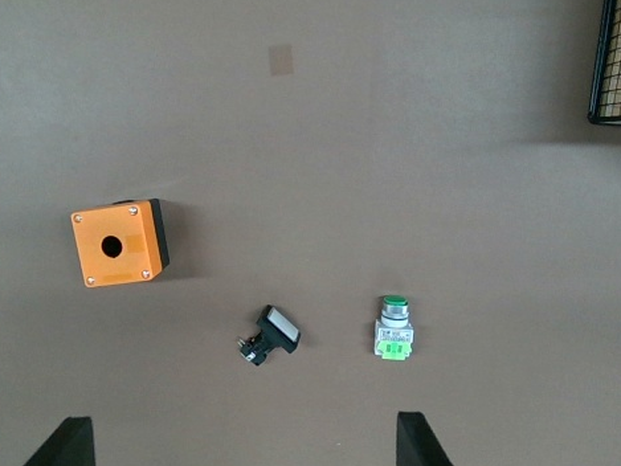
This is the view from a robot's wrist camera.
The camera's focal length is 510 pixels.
In three-dimensional space, how far apart are point (326,80) and point (389,326), in cm? Answer: Close to 26cm.
Work out how far point (191,436) is from the camera's viewpoint. Use cm. Answer: About 60cm.
Quick one: depth of point (326,80), in cm? Answer: Estimated at 53cm.
In three-dimensional space, how far apart are point (615,11) and point (395,125), in cm? Answer: 23cm or so.
What is the depth value of point (577,372), in cm? Answer: It's about 58cm away.
How far into the scene is point (615,11), counting from the camera, in cm? Answer: Roughly 51cm.
